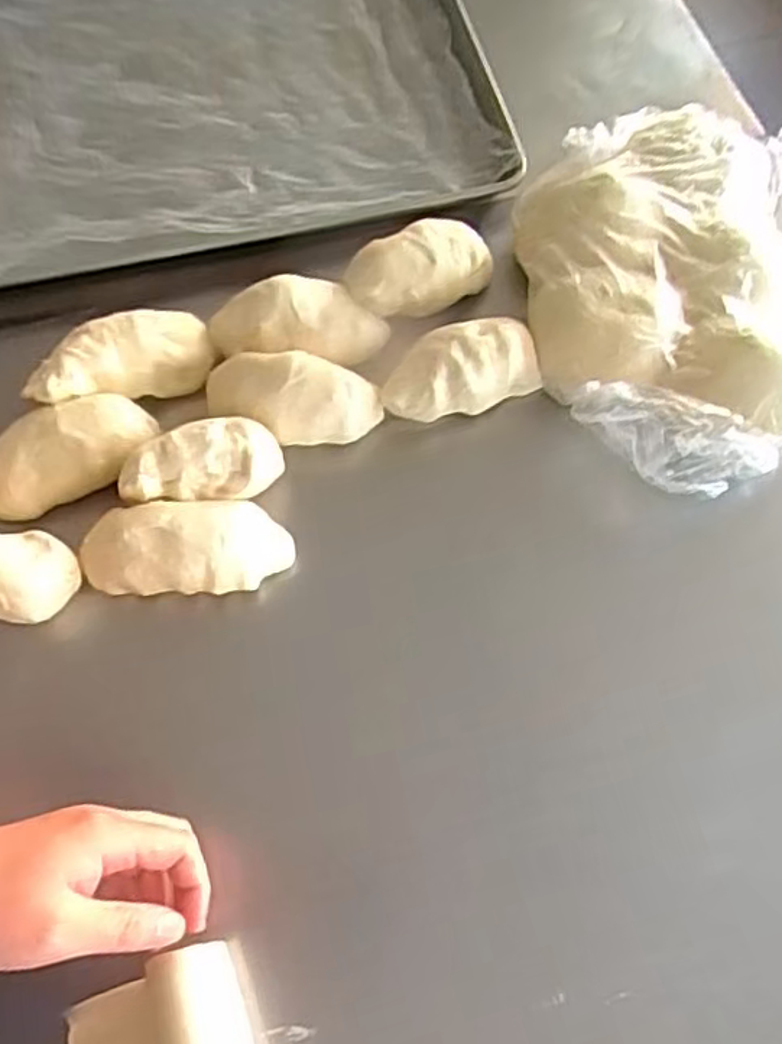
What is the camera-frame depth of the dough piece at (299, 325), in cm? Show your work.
Edge pixels: (211, 318), (391, 332)
Actual span across the view ≈ 13.4 cm
Span in the image = √((391 - 211)² + (332 - 318)²) = 181 px
Focal length ≈ 830 px
Depth = focal length · actual span / span in the image = 830 · 13.4 / 181 = 61.4 cm
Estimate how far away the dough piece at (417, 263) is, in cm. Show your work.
Edge pixels: (353, 300), (485, 241)
Actual span across the view ≈ 11.0 cm
Span in the image = √((485 - 353)² + (300 - 241)²) = 145 px
Depth = focal length · actual span / span in the image = 830 · 11.0 / 145 = 63.0 cm
